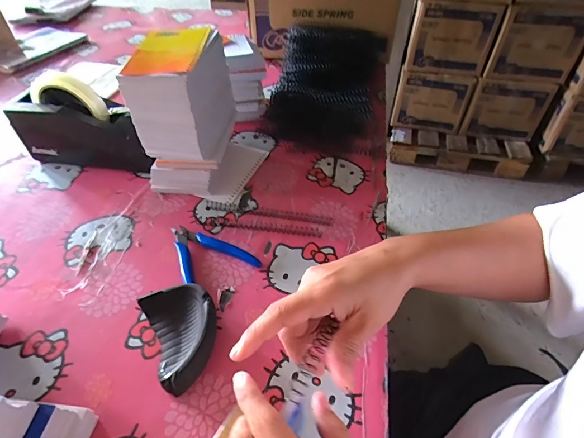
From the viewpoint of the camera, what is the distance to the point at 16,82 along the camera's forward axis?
0.748m

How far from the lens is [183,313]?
35.2cm

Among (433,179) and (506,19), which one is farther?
(433,179)

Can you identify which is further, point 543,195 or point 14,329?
point 543,195

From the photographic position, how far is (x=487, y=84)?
5.010 feet

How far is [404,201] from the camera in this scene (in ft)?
5.445

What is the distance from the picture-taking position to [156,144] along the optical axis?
44.1 centimetres

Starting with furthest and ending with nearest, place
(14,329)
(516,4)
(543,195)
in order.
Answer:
1. (543,195)
2. (516,4)
3. (14,329)

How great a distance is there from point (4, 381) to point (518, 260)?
48.3 centimetres

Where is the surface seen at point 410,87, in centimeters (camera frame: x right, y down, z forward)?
(58.5, -64.7, 173.1)

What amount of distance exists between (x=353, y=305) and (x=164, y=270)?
25.1cm

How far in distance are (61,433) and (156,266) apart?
18.2cm

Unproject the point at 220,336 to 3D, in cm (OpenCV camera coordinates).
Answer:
(-7.2, 11.8, 35.3)

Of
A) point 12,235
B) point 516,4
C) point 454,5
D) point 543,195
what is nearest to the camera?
point 12,235

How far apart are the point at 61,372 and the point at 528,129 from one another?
204.9cm

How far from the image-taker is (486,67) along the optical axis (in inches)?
60.09

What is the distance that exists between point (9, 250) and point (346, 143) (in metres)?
0.482

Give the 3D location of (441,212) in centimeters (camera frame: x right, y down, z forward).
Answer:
(67.9, -3.1, 158.9)

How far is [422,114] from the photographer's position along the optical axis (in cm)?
183.9

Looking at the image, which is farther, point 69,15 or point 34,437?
point 69,15

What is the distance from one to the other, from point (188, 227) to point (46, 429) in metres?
0.246

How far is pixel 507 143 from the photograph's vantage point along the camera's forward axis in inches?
69.10

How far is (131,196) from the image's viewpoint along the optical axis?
0.491 meters
